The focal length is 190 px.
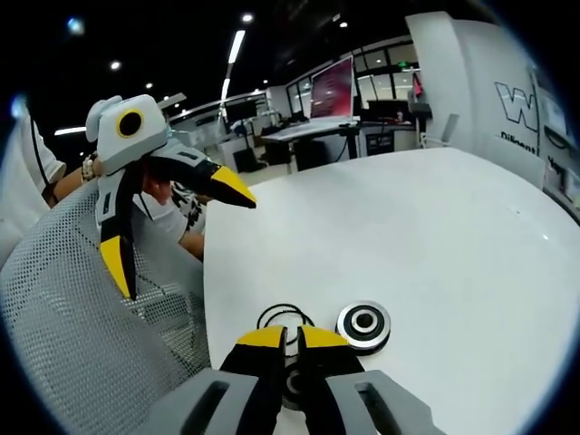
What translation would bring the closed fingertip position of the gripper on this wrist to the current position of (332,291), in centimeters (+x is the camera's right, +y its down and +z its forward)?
(3.4, -0.4, 5.0)

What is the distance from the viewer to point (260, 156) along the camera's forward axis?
2.986m

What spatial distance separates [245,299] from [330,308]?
85mm

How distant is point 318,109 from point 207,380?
2.653 ft

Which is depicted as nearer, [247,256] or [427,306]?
[427,306]

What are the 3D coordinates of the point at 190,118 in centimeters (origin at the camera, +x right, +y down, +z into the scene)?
(-234.7, -261.1, 340.5)

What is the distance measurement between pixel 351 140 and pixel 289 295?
0.657m

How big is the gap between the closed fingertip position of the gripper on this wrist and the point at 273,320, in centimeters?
4.3

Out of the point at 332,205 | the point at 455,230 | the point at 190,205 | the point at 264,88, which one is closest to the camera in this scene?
the point at 455,230

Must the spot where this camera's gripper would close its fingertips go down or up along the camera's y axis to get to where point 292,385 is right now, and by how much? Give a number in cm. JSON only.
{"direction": "down", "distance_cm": 3.6}

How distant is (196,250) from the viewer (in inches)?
18.67

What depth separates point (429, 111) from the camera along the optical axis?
1.348m

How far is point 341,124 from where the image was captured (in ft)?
1.567

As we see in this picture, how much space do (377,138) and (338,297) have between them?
1851 millimetres

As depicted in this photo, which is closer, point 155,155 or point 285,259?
point 155,155

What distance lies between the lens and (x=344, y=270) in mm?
194

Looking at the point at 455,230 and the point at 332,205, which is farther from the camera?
the point at 332,205

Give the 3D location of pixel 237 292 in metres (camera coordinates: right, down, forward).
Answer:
(-0.059, 0.065, 0.193)

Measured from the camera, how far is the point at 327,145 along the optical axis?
71.60 inches

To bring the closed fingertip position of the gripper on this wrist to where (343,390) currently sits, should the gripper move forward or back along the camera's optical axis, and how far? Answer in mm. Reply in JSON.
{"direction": "back", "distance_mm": 81}

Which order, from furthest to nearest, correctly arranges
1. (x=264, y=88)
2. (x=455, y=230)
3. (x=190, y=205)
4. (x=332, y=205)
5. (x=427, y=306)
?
1. (x=264, y=88)
2. (x=190, y=205)
3. (x=332, y=205)
4. (x=455, y=230)
5. (x=427, y=306)

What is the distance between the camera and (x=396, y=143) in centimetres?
161.7

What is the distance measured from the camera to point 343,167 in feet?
1.598

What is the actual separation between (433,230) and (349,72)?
50.7cm

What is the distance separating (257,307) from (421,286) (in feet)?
0.537

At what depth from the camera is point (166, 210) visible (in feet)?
1.375

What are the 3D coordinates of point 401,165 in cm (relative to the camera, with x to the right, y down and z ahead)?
(31.4, -18.9, 46.3)
